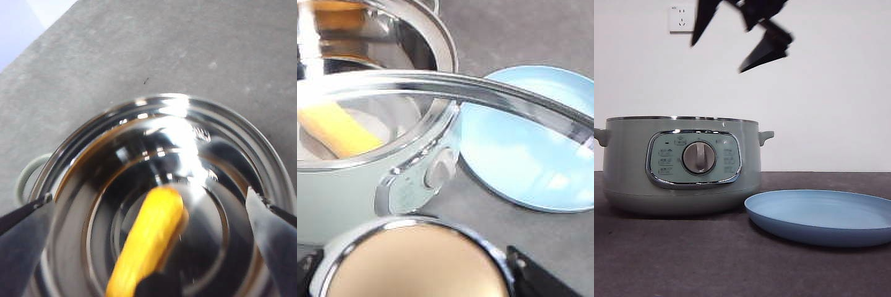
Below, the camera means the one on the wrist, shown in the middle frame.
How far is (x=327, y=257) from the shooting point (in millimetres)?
105

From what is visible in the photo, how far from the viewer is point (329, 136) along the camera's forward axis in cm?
47.2

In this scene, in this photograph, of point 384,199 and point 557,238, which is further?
point 557,238

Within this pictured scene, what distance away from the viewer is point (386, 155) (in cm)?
39.3

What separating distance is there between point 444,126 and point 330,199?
111 millimetres

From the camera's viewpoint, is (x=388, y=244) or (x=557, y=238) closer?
(x=388, y=244)

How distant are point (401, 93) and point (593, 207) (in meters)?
0.391

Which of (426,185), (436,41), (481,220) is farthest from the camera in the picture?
(481,220)

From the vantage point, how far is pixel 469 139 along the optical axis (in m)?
0.569

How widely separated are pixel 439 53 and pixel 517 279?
1.255ft

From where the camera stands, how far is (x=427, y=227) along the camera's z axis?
4.20 inches

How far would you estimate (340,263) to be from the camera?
0.333 feet

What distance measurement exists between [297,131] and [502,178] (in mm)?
219

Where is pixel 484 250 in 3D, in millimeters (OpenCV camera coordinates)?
(8, 20, 105)

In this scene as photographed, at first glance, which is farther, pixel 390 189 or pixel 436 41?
pixel 436 41

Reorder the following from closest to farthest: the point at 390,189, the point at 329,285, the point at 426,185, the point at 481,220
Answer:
1. the point at 329,285
2. the point at 390,189
3. the point at 426,185
4. the point at 481,220

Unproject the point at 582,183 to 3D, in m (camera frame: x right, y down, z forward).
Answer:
(0.141, 0.036, 0.547)

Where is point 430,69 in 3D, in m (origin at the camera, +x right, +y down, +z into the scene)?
(-0.014, -0.073, 0.482)

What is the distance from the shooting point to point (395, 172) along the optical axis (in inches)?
15.99

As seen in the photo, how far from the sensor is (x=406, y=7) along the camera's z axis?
516 mm

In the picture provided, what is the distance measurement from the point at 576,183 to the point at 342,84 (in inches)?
16.28

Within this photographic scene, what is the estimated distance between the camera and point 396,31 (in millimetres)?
523

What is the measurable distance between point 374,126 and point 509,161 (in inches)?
5.82
